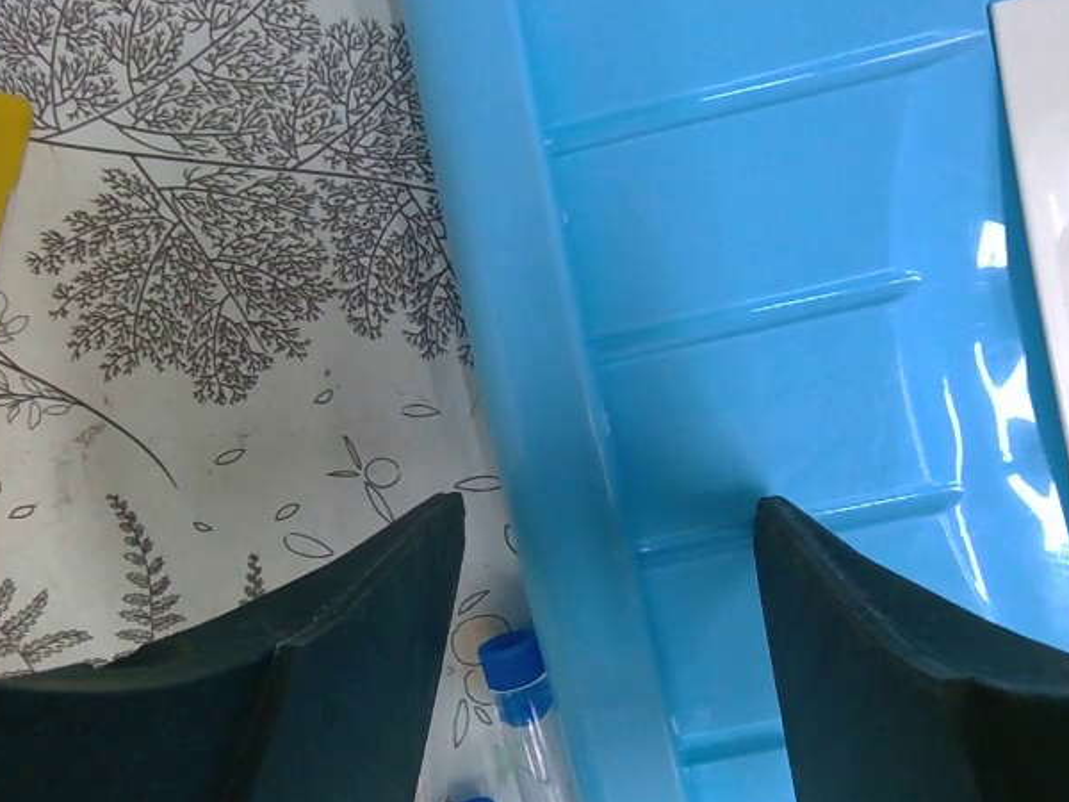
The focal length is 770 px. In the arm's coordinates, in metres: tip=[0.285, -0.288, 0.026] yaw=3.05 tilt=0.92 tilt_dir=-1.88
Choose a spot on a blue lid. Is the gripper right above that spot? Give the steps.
Blue lid: pixel (510, 653)
Going straight down, the gripper lands at: (610, 512)
Gap right in the picture ≈ -0.017 m
Gap up in the picture ≈ -0.031 m
Picture right, in the arm's axes = (cos(yaw), sin(yaw)) = (cos(3.05), sin(3.05)) = (-0.996, 0.091)
Picture up, in the arm's axes = (-sin(yaw), cos(yaw)) = (-0.091, -0.996)
Move = gap right · picture right + gap up · picture up = -0.017 · (-0.996, 0.091) + (-0.031) · (-0.091, -0.996) = (0.020, 0.029) m
Goal = tip + move = (0.285, -0.288) + (0.020, 0.029) = (0.305, -0.259) m
Length of the move = √(0.020² + 0.029²) = 0.035 m
Lined up (within 0.02 m)? 0.035 ≥ 0.02, so no
